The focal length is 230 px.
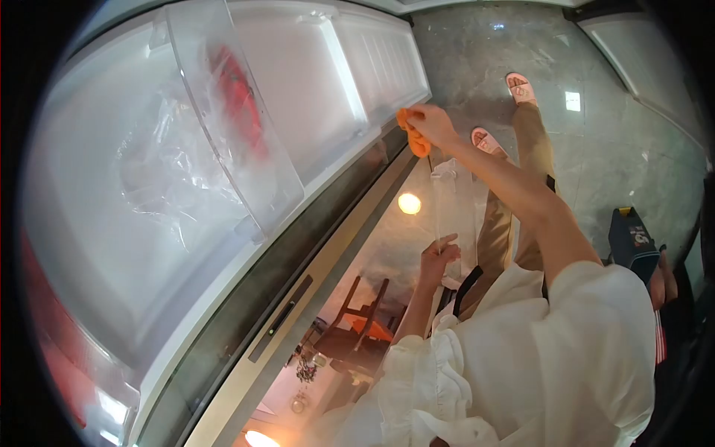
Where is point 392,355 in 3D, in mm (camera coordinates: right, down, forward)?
(23, 142, 230)

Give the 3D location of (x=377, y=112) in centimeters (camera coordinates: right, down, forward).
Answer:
(1.2, -26.4, 46.5)

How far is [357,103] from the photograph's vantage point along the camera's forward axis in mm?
406

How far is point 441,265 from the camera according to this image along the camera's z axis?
19.11 inches

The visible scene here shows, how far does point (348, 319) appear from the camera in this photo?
254.9cm

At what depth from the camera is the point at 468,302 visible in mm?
491

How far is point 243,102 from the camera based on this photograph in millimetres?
157

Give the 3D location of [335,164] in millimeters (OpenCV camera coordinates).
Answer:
(-54, -99, 329)

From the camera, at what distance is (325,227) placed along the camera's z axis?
0.534m

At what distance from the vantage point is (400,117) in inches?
17.80

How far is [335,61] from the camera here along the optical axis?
350 millimetres

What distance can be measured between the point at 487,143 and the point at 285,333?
103.7 centimetres

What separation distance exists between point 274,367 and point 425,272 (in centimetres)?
40.1

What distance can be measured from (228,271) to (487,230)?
0.708m

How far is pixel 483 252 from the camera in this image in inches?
24.31
